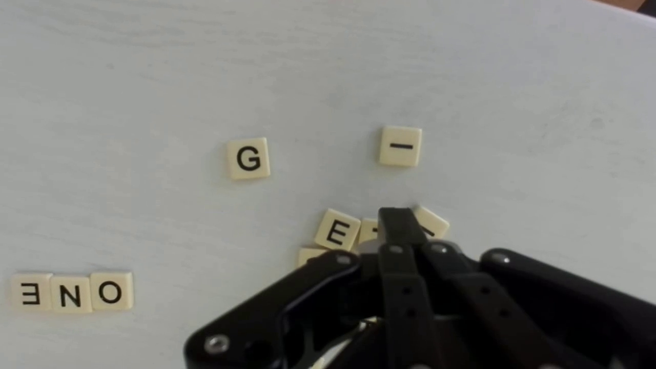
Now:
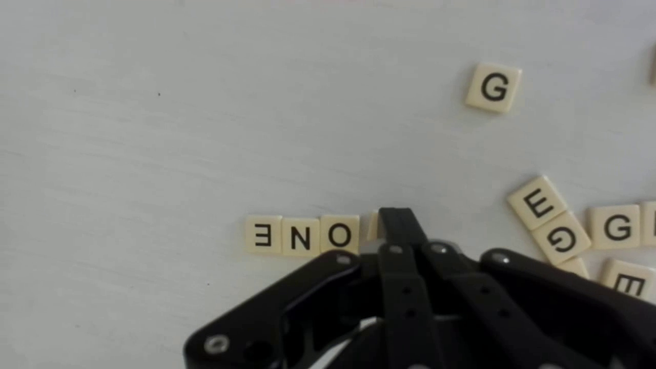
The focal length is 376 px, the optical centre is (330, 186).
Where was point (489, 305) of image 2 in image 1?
on the gripper
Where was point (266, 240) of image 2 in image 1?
[34, 298]
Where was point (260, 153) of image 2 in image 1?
[22, 212]
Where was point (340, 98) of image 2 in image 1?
[102, 161]
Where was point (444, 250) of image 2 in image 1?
on the gripper
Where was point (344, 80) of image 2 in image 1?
[105, 145]
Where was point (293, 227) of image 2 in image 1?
[62, 286]
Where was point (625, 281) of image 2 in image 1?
hidden
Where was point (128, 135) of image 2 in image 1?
out of view
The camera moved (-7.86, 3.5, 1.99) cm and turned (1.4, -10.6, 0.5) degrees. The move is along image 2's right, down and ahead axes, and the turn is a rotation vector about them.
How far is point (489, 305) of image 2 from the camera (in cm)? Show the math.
In image 1: it moves with the camera, so can't triangulate
Depth by eye ≈ 9.2 cm
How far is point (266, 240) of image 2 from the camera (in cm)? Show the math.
In image 1: (34, 298)
Lens distortion: small
Without the rotation = (34, 298) rotated by (-1.4, 10.6, -0.5) degrees = (133, 297)
Shift in x = 133 - 266 = -133 px
Pixels from centre = 133 - 330 = -197 px
Depth = (focal length · move right - pixels from centre · move ahead) / shift = (376 · (-7.86) - (-197) · 1.99) / (-133) = (-2955.36 - (-392.03)) / (-133) = -2563.33 / (-133) = 19.3 cm
